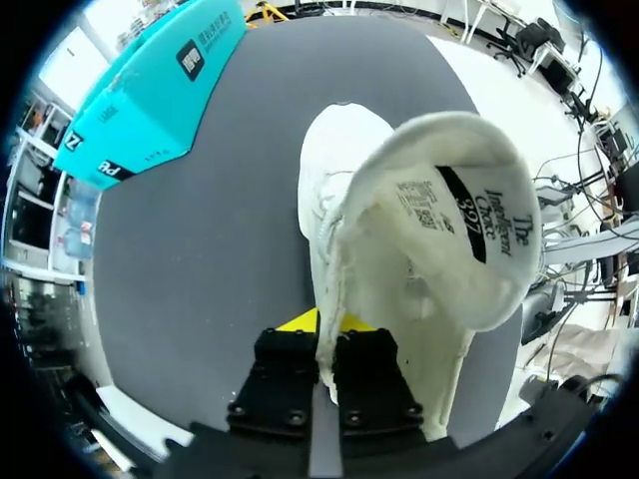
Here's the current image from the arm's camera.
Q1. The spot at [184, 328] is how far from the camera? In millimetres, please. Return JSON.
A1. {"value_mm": 185}

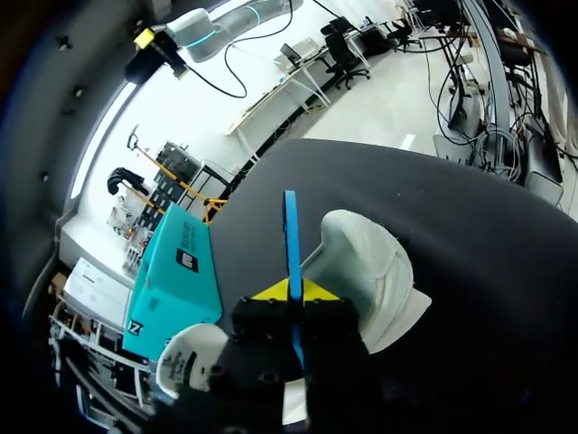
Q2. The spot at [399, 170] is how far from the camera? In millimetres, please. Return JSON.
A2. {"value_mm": 231}

